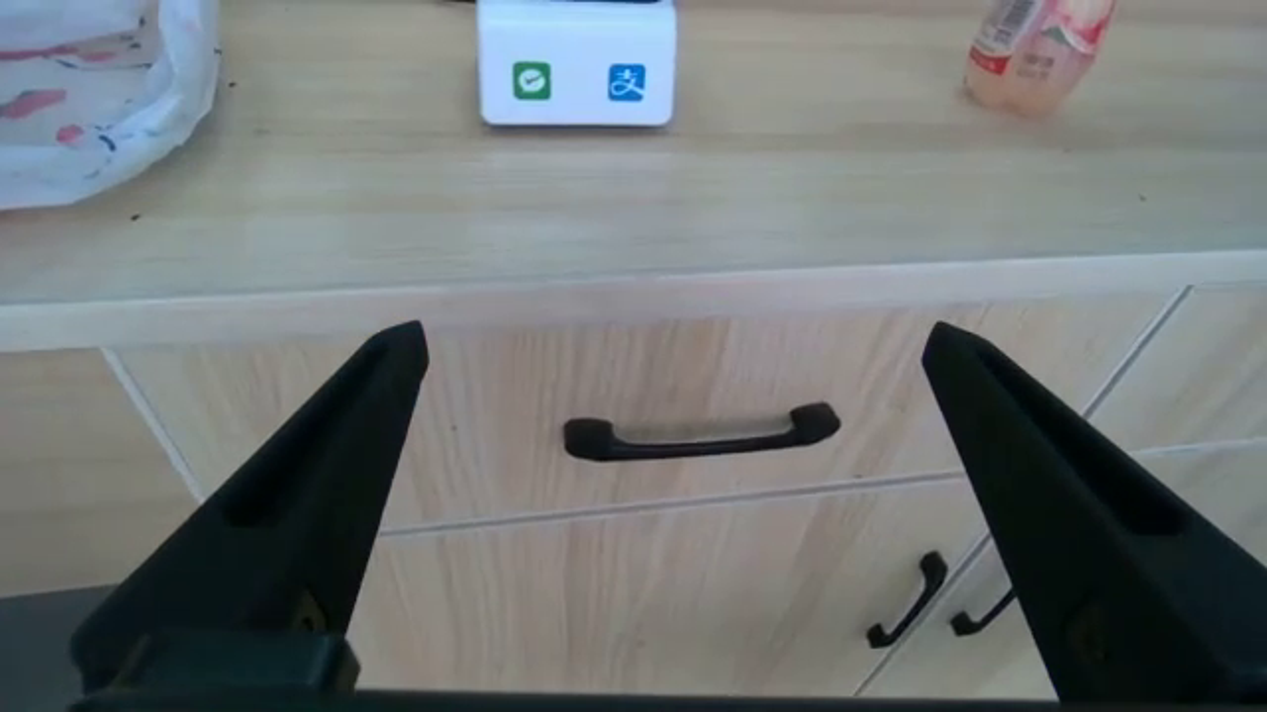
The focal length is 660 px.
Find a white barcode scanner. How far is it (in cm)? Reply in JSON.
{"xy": [579, 56], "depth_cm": 29.7}
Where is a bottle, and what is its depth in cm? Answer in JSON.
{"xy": [1040, 36], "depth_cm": 36.9}
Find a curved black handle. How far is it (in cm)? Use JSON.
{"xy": [590, 444], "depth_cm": 27.0}
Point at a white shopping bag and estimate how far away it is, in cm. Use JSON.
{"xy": [107, 60], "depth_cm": 35.5}
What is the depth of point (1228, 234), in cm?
28.6
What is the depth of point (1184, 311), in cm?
28.4
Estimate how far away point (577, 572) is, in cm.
35.6
